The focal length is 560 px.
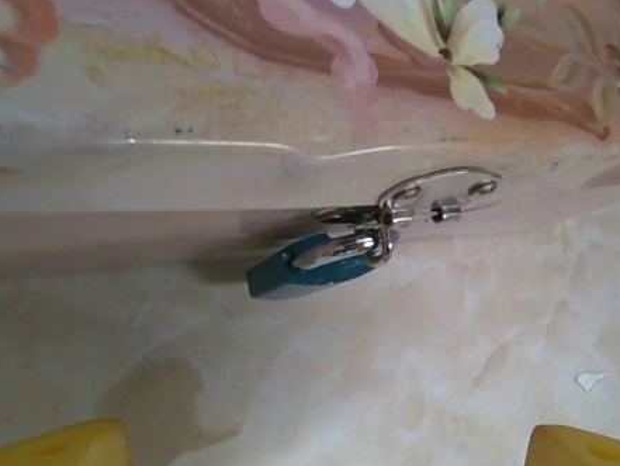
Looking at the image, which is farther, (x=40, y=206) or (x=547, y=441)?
(x=547, y=441)

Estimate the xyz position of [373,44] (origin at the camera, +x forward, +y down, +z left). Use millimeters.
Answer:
(77, -26, -9)

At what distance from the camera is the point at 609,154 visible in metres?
0.097

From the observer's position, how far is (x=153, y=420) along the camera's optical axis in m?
0.131

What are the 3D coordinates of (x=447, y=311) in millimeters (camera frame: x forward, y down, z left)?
(179, 26, -45)

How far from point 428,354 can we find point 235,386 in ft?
0.208

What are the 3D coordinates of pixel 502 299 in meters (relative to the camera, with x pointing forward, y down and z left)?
(0.191, 0.023, -0.067)

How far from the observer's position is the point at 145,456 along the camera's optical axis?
0.422 feet

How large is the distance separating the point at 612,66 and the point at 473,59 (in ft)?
0.118

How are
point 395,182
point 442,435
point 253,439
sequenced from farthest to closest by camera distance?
point 442,435
point 253,439
point 395,182

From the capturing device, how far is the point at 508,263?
0.646 feet

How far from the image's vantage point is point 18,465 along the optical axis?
2.91 inches

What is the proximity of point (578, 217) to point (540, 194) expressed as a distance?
128mm

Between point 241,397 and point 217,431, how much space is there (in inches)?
0.40

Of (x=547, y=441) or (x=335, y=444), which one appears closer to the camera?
(x=547, y=441)

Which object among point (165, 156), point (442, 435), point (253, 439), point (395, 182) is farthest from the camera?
point (442, 435)

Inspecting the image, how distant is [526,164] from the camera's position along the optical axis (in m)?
0.089

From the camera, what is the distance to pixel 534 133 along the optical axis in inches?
3.45

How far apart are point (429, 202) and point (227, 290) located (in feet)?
0.237

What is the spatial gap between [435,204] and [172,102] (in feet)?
0.162

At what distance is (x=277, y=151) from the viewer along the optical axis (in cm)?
6.6

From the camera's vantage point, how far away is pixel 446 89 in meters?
0.081

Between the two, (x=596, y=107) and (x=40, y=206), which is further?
(x=596, y=107)
